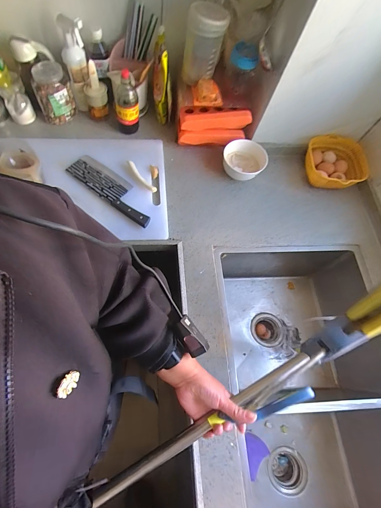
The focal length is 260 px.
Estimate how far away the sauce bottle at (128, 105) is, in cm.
77.1
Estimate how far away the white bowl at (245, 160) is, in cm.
77.0
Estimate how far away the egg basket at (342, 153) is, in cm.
77.5
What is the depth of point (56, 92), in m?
0.748
